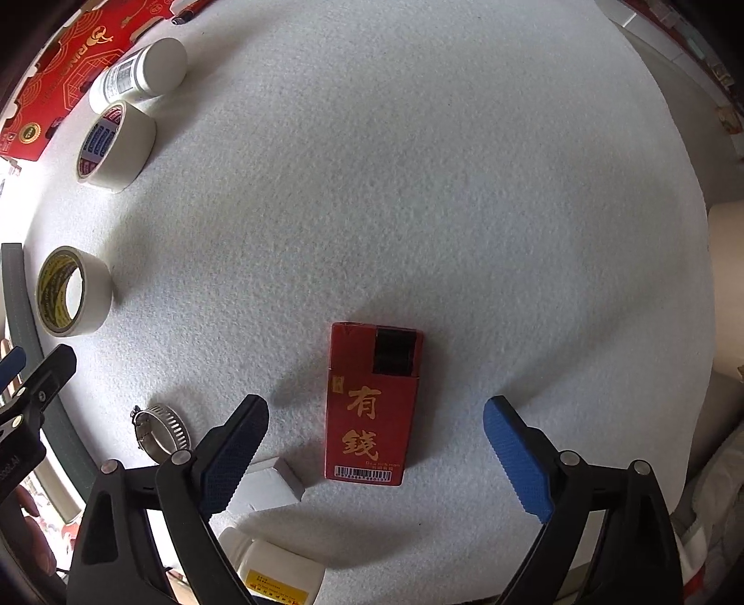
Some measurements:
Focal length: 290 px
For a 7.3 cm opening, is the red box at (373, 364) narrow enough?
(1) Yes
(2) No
1
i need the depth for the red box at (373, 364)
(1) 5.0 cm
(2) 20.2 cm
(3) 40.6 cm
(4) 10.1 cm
4
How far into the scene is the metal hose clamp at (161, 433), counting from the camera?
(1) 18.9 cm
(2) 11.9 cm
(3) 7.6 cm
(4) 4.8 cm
2
